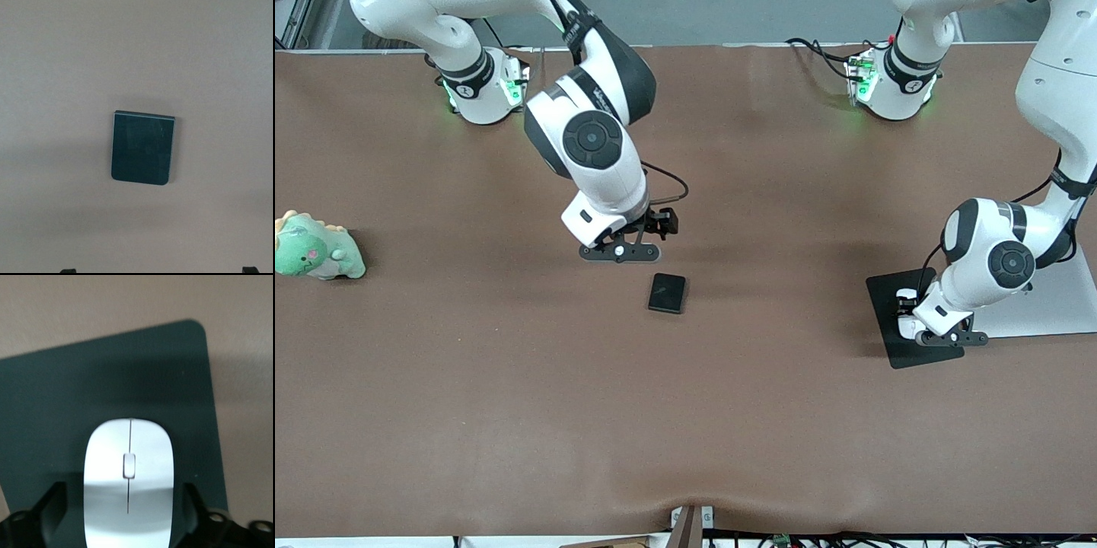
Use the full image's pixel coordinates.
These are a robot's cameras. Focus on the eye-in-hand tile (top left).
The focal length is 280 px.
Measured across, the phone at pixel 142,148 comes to 7.1cm.
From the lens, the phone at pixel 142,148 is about 33.6cm away.
